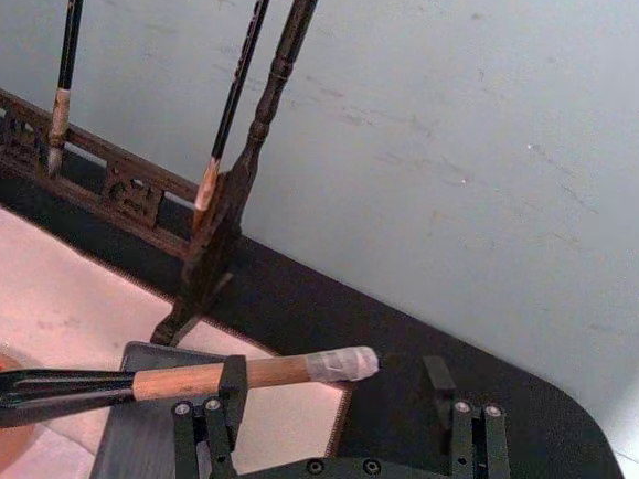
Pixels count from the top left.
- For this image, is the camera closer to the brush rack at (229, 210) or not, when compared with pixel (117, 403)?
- No
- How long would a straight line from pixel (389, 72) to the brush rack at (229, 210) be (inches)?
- Just about 8.2in.
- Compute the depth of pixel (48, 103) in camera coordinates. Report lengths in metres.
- The camera is 0.500m from pixel (48, 103).
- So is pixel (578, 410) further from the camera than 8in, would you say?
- Yes
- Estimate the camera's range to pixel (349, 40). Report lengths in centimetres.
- 39.1cm, roughly.
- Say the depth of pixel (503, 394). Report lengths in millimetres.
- About 410mm from the camera.
